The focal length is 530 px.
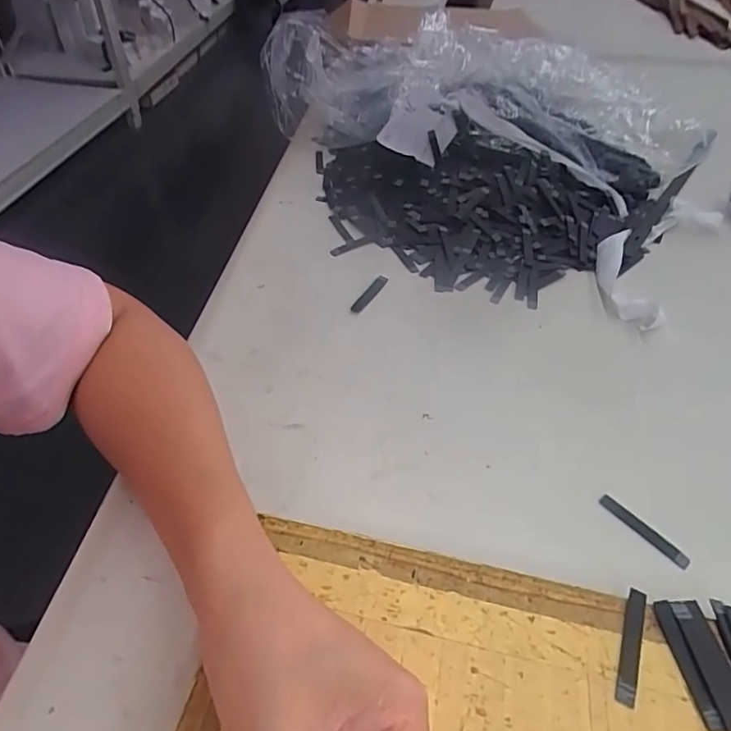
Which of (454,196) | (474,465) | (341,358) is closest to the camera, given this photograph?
(474,465)

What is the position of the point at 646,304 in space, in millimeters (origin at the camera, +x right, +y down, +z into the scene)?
(266, -58, 502)

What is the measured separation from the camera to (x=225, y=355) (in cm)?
42.5

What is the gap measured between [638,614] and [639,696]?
1.67 inches

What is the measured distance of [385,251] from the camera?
55.4 cm

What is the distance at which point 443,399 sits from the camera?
1.367 feet

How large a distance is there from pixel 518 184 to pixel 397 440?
1.230ft

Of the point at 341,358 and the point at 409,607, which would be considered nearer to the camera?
the point at 409,607

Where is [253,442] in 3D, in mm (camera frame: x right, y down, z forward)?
(-80, 55, 378)

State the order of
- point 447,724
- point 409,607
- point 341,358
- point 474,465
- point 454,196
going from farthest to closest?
point 454,196
point 341,358
point 474,465
point 409,607
point 447,724

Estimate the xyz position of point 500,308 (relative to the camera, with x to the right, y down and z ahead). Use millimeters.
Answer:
(128, -55, 506)

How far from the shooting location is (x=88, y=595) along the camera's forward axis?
29.3 cm

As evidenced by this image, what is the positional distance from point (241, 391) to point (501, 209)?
363mm

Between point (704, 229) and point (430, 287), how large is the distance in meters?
0.368

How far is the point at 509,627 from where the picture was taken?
0.286 metres

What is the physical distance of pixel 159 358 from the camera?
33.2 cm

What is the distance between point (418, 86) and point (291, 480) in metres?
0.530

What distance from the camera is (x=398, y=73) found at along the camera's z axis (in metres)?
0.697

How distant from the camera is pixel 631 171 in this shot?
2.180 ft

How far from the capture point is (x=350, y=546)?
1.017 ft

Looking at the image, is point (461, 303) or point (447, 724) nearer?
point (447, 724)

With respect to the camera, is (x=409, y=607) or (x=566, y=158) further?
(x=566, y=158)

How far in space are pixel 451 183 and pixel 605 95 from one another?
314mm
